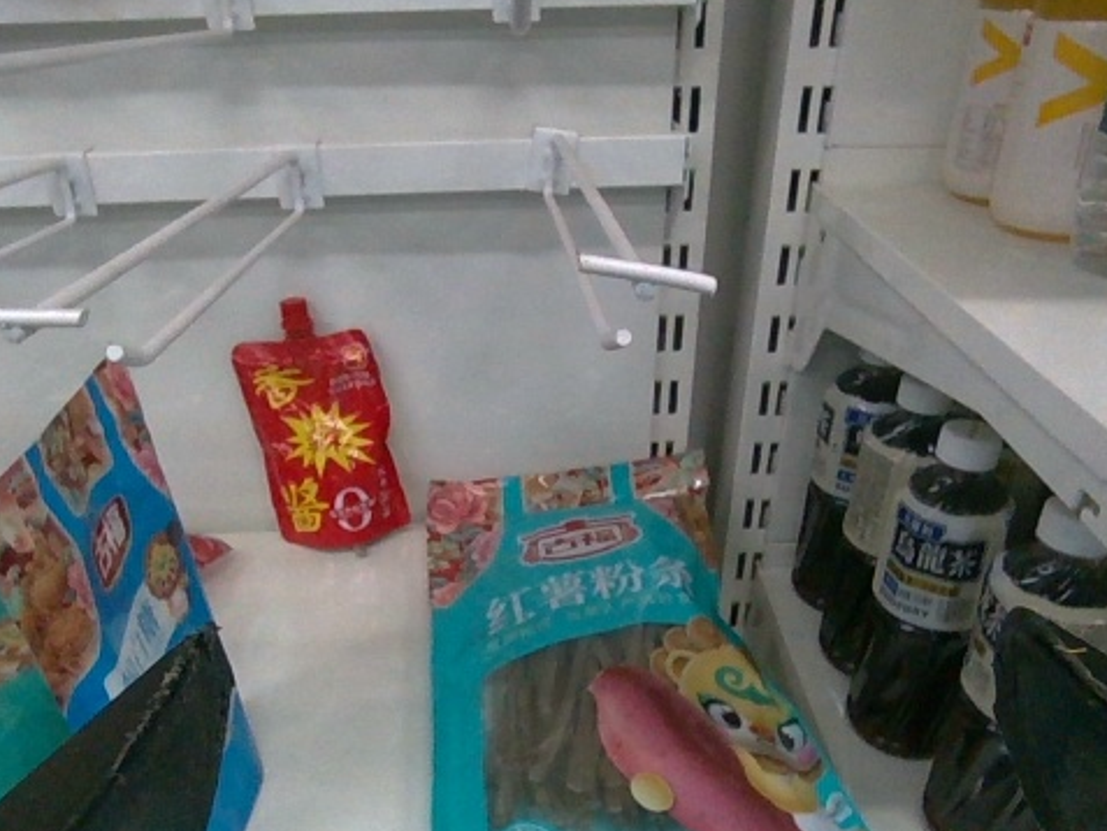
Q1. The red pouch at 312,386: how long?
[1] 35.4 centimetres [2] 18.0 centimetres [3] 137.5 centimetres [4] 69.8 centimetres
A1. [2] 18.0 centimetres

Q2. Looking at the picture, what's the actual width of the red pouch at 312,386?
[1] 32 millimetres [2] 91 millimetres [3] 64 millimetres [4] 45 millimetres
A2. [2] 91 millimetres

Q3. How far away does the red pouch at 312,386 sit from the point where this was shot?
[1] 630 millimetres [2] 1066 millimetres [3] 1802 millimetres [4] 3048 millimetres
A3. [1] 630 millimetres

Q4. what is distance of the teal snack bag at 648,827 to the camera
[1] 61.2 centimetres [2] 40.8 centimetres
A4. [2] 40.8 centimetres

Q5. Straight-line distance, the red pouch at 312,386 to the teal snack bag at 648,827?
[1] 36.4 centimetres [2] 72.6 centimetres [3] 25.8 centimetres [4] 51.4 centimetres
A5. [1] 36.4 centimetres

